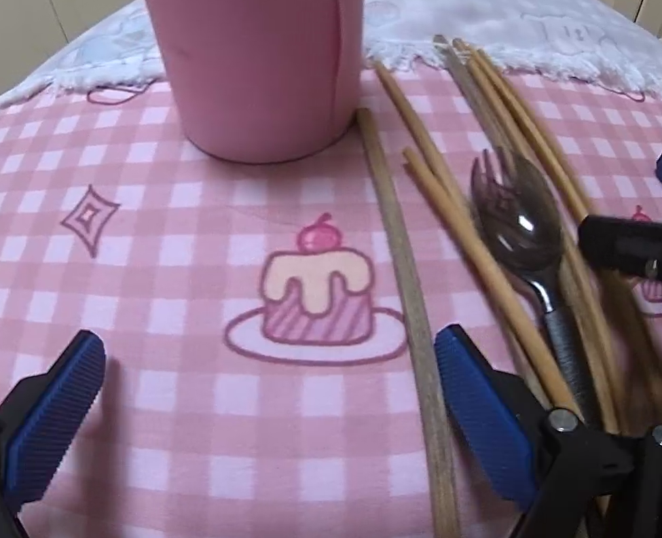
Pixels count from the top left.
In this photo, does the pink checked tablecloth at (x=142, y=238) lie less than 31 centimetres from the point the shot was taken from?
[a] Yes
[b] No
[a]
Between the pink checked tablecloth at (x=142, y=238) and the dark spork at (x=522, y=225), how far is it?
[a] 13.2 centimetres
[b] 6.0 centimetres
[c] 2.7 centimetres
[a]
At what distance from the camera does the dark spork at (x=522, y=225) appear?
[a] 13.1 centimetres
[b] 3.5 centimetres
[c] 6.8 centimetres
[a]
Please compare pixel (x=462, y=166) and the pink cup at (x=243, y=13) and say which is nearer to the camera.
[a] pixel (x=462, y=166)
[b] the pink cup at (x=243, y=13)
[b]
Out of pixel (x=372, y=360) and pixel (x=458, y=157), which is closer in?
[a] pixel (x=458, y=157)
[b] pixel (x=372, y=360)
[b]
